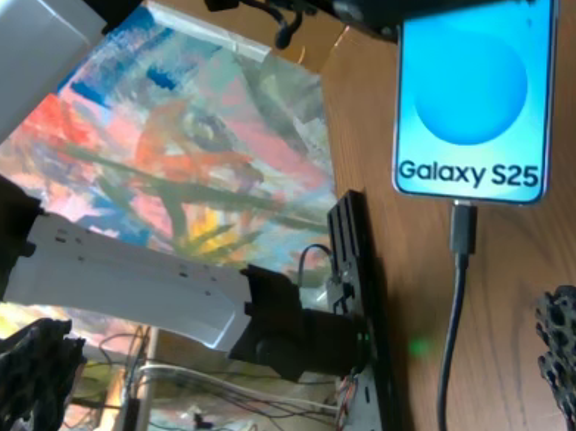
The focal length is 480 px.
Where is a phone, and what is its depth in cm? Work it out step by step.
Pixel: (478, 50)
Edge pixels: (399, 45), (554, 55)
Size in the image = sqrt((554 - 399)**2 + (55 - 45)**2) = 155 px
Actual size ~ 6.6 cm
Depth = focal length * actual size / size in the image = 480 * 6.6 / 155 = 20.4 cm
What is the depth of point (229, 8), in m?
0.33
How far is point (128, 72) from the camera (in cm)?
93.0
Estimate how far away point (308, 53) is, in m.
0.90
